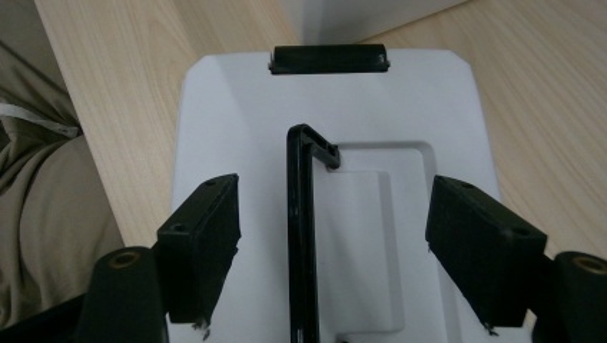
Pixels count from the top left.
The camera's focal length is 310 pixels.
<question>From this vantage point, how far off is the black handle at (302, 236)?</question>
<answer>~10.3 cm</answer>
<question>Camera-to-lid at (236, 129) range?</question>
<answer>~17.3 cm</answer>
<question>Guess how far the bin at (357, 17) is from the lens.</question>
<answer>~18.9 cm</answer>
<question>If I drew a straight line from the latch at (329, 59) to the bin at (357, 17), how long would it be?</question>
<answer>~3.3 cm</answer>
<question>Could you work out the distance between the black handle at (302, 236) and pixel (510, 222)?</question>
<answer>~5.8 cm</answer>
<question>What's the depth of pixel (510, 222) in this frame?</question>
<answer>~7.1 cm</answer>
